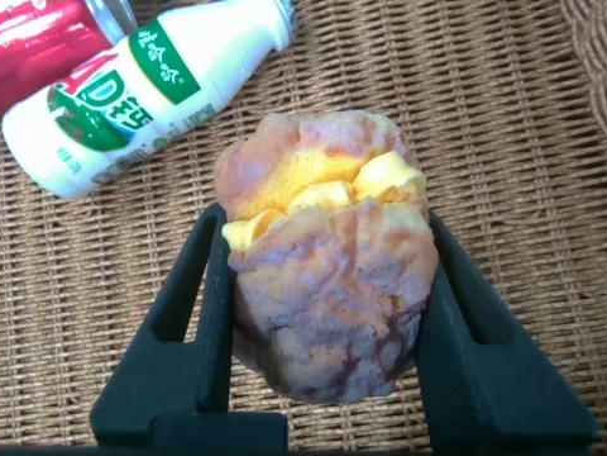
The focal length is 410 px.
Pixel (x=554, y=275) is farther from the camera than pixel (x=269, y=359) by 3.7 inches.
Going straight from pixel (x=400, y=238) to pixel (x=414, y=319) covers 0.9 inches.
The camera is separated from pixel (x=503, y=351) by 3.4 inches.
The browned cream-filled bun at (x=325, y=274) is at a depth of 3.8 inches.
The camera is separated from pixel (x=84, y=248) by 8.8 inches.
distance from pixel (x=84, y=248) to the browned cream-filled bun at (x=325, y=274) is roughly 7.1 inches
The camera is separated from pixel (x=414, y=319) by 4.2 inches.
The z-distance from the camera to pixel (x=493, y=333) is 3.7 inches.
